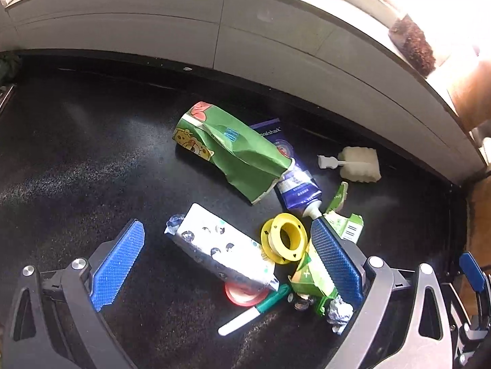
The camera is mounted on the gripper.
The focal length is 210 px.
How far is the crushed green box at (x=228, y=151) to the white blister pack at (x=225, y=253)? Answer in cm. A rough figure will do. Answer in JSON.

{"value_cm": 10}

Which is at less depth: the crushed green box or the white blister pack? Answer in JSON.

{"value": "white blister pack"}

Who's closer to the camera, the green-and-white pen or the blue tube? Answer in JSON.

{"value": "green-and-white pen"}

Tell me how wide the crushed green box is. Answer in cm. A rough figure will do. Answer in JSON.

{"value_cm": 6}

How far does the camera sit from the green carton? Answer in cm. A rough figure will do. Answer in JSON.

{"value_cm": 17}

